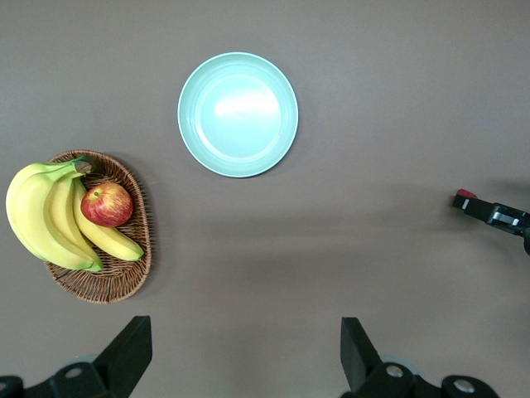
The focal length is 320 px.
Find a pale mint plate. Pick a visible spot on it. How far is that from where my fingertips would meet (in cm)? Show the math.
Where the fingertips would meet: at (247, 324), depth ≈ 16.4 cm
Pale mint plate: at (238, 107), depth ≈ 53.9 cm
Ahead = object depth − fingertip depth = 53.9 − 16.4 = 37.5 cm
Right of the fingertips ≈ -3.9 cm
Down from the fingertips ≈ -22.2 cm
Straight-line distance = √(ahead² + right² + down²) = √(37.5² + (-3.9)² + (-22.2)²) = 43.8 cm
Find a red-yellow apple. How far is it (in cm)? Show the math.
Location: (108, 205)
Opposite edges: (91, 189), (124, 222)
Apparent size = √((124 − 91)² + (222 − 189)²) = 47 px
Physical size ≈ 7.6 cm
Depth = focal length × physical size ÷ apparent size = 320 × 7.6 ÷ 47 = 51.7 cm
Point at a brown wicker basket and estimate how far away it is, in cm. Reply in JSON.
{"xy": [120, 278], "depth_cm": 60.1}
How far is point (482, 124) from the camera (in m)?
0.523
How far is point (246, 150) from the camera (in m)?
0.550
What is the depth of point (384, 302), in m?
0.586
